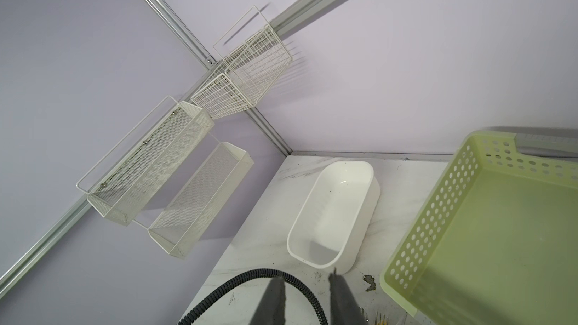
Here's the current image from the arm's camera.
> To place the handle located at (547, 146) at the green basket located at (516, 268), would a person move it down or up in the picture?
down
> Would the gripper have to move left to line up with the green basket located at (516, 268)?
nope
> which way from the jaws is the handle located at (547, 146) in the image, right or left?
right
